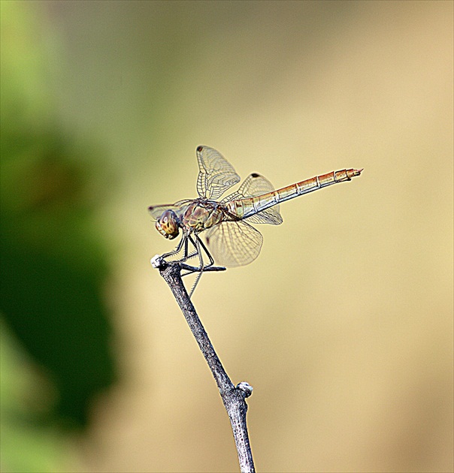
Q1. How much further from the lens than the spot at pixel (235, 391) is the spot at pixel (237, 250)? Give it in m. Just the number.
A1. 0.020

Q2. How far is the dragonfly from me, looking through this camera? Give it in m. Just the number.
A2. 0.140

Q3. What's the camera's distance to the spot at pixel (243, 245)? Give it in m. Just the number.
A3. 0.135

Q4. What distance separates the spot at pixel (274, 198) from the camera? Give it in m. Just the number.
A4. 0.150

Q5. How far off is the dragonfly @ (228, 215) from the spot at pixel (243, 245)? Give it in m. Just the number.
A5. 0.008

